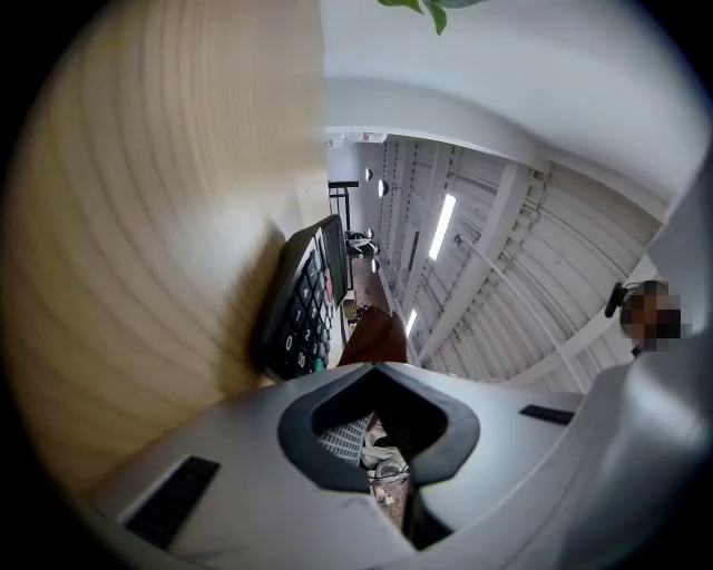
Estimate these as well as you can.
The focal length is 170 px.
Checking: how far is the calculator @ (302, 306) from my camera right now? About 0.11 m
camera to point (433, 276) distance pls About 4.17 m
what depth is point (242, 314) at About 0.07 m
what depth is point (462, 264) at About 3.04 m
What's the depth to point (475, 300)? About 2.85 m
